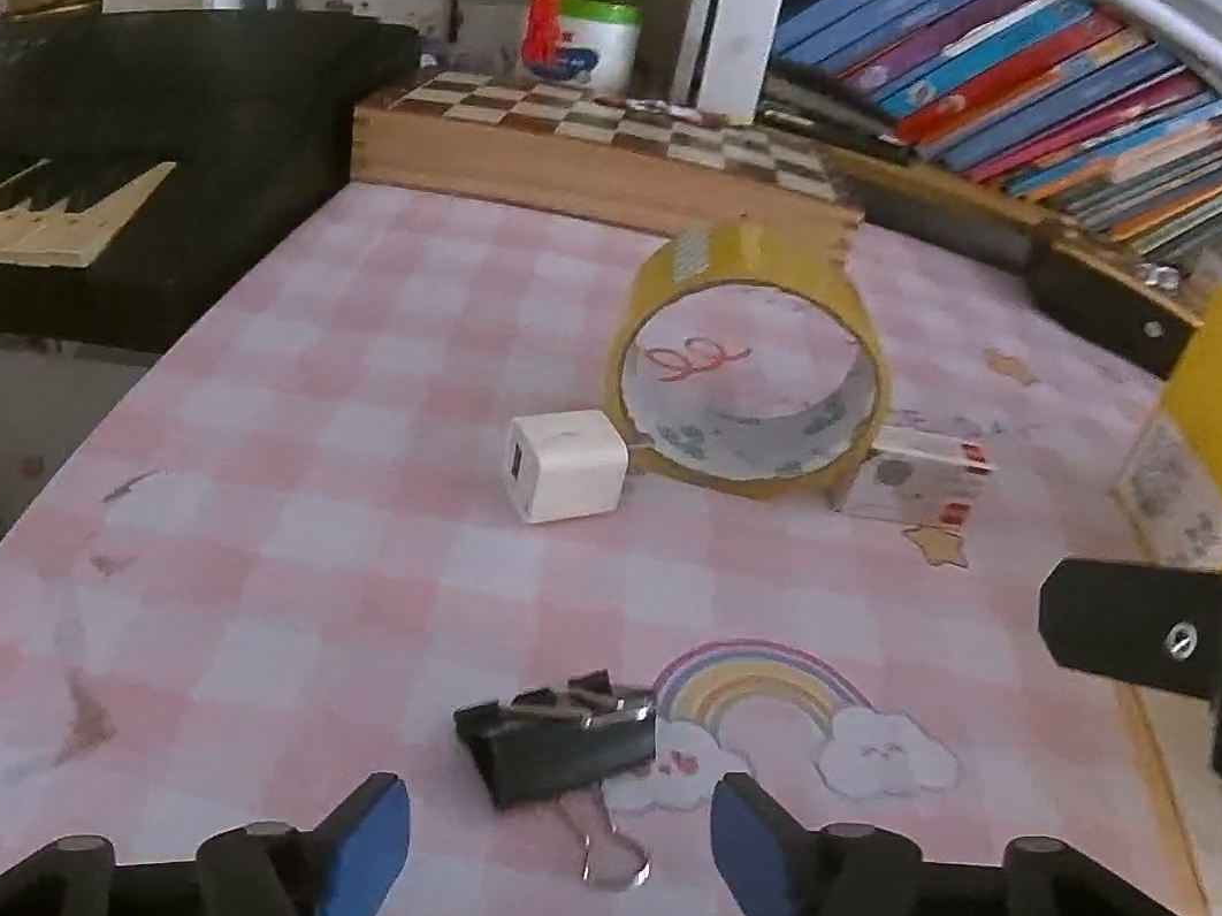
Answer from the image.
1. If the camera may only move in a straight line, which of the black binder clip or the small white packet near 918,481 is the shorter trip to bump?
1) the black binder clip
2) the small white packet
1)
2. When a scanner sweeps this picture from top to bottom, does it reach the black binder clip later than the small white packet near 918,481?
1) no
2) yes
2)
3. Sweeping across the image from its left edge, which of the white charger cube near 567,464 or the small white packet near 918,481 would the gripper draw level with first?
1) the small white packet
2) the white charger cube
2)
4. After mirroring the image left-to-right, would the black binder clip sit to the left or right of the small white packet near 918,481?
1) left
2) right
2)
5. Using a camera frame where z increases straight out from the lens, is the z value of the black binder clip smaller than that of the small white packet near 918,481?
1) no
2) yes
2)
